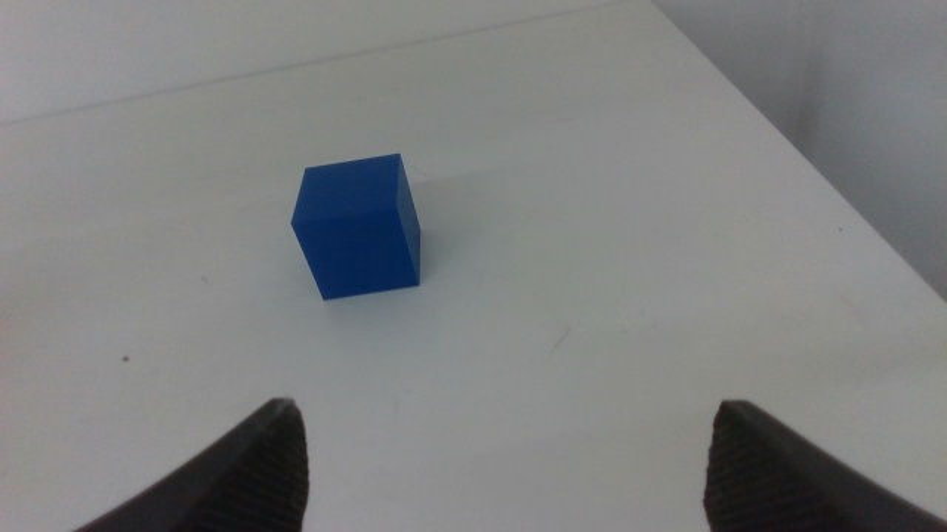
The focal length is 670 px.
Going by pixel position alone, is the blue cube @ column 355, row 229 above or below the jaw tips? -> The blue cube @ column 355, row 229 appears above the jaw tips in the photo.
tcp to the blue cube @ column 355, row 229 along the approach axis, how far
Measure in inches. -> 8.0 in more.
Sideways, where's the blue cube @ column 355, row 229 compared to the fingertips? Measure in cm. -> 6.2 cm to the left, more or less.
